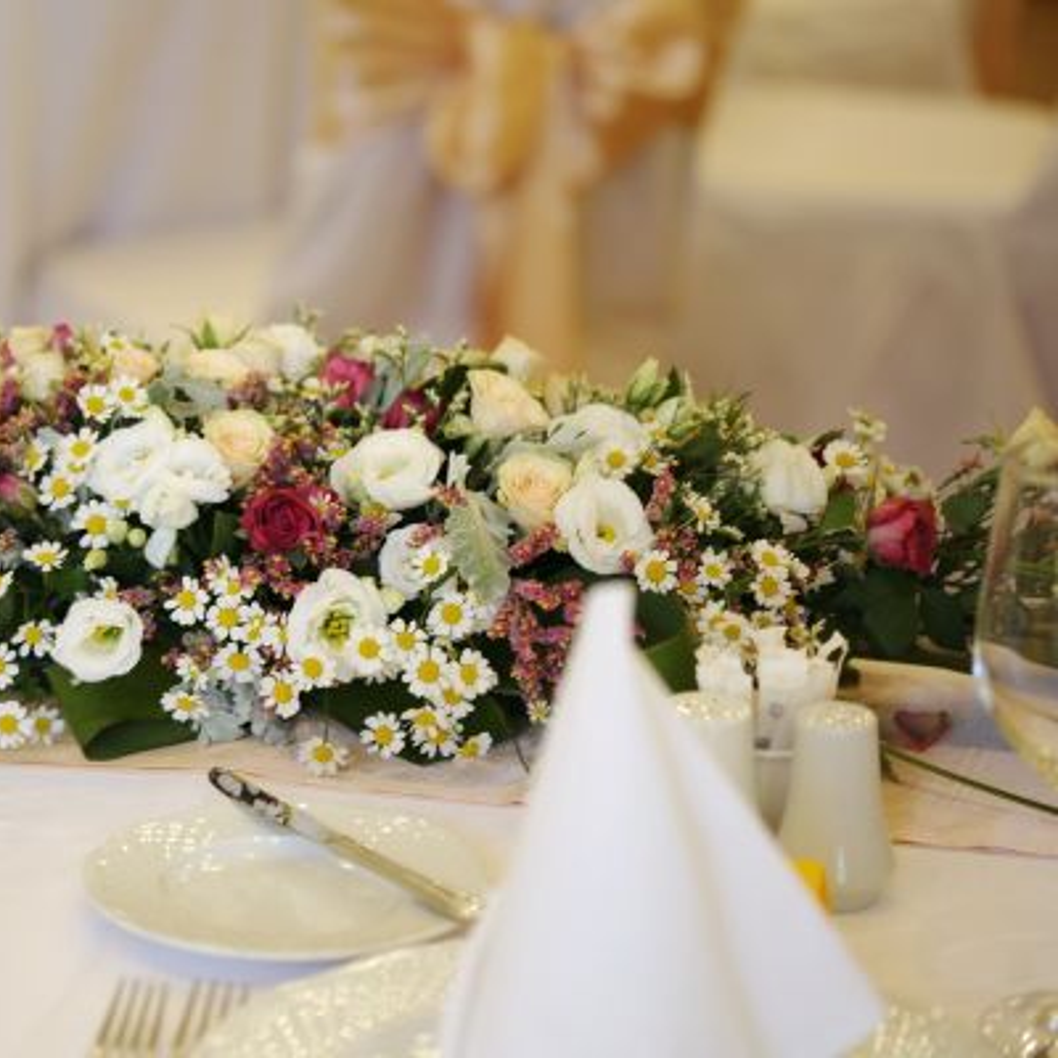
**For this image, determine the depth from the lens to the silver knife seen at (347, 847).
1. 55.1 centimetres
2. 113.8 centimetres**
2

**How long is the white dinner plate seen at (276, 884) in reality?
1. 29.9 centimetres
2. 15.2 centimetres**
2

